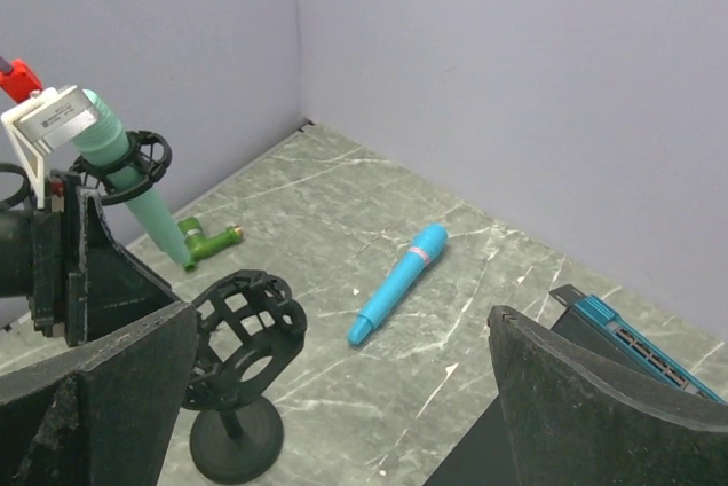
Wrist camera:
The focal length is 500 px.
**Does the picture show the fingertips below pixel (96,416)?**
no

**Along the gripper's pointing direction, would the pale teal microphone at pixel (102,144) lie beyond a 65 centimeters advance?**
no

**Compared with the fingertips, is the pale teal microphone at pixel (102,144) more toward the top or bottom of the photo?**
top

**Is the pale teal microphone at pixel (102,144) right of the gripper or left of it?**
left

